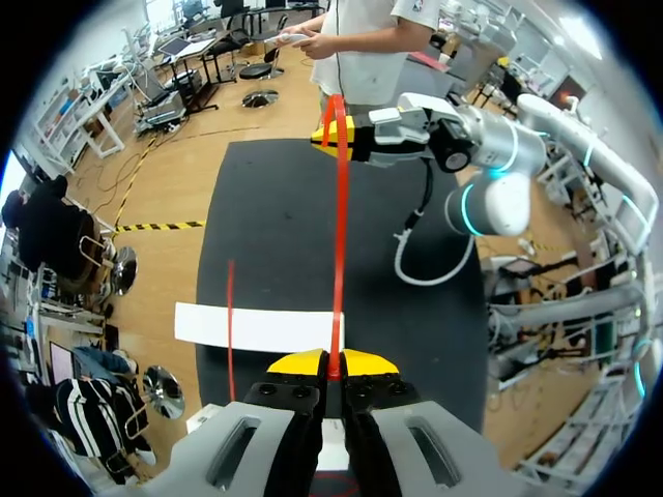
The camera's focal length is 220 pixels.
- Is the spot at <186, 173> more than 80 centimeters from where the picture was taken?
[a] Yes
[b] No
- [a] Yes
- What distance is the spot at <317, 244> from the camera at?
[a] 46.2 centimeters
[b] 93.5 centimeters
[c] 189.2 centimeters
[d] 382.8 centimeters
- [a] 46.2 centimeters
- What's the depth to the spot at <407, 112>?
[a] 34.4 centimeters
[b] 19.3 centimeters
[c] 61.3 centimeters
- [b] 19.3 centimeters
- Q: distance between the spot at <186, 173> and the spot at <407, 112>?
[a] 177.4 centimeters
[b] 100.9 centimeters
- [a] 177.4 centimeters
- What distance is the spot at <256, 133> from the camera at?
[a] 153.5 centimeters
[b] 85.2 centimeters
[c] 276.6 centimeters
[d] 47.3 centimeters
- [a] 153.5 centimeters
